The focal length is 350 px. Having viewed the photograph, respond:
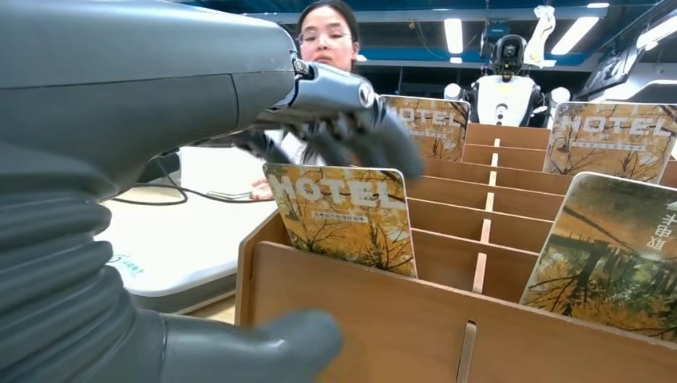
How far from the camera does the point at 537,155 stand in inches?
8.25

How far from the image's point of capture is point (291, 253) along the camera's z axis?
0.477ft

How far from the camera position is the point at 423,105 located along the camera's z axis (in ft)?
0.673

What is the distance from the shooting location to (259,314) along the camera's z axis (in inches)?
6.25

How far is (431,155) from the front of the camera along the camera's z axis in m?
0.218
